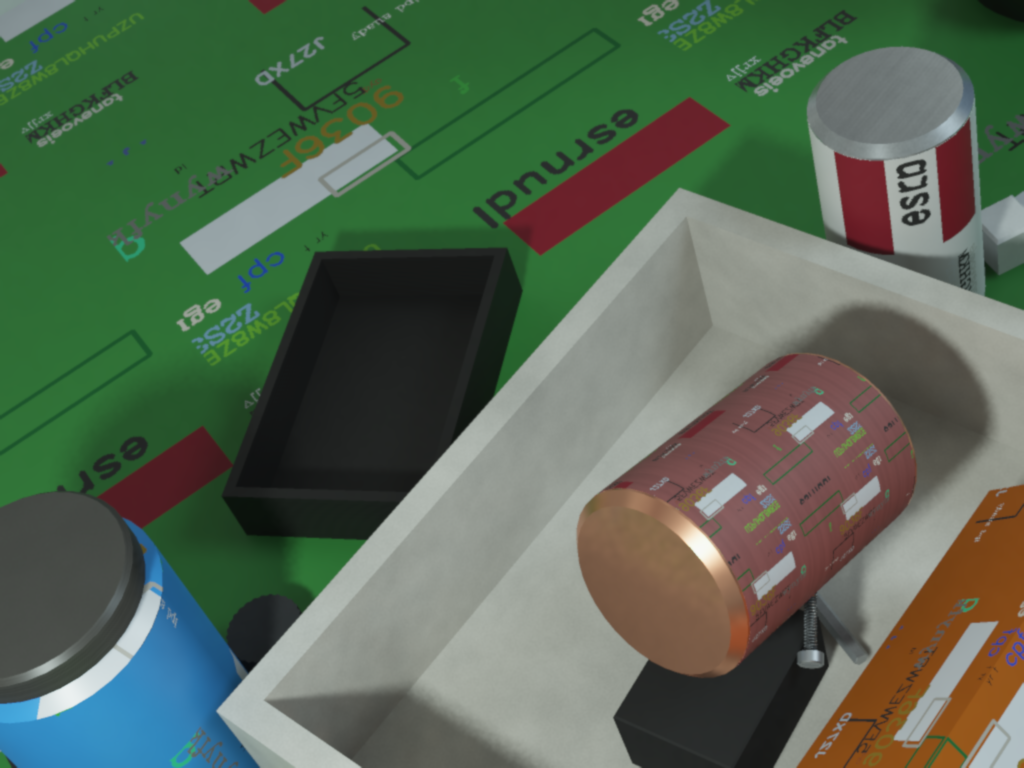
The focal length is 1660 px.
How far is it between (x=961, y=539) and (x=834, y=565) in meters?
0.061

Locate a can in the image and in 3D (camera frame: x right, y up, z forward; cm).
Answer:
(745,513), at (7.6, -4.2, 54.2)

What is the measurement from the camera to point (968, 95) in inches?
25.85

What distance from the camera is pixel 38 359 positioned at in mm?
878

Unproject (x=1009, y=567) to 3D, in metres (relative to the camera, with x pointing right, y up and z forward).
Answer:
(0.168, -0.062, 0.560)

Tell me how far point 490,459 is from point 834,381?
0.494 feet

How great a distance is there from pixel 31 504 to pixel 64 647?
69 millimetres

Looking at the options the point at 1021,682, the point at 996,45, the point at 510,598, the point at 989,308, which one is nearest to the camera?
the point at 1021,682

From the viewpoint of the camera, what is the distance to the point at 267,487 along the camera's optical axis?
0.772 meters

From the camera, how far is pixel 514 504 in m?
0.695

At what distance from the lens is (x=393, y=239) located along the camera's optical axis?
0.868 metres

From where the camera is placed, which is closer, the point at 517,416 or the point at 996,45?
the point at 517,416

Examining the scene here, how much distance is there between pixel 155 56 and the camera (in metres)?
1.032

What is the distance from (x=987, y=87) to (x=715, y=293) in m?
0.198

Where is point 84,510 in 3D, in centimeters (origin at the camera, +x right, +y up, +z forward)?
(-15.4, -4.6, 59.9)

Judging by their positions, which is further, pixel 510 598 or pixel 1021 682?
pixel 510 598

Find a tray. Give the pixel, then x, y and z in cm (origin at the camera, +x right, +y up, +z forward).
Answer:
[371, 386], at (-6.8, -0.1, 80.0)

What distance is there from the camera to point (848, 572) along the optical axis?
0.668 m

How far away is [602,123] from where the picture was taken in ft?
2.905
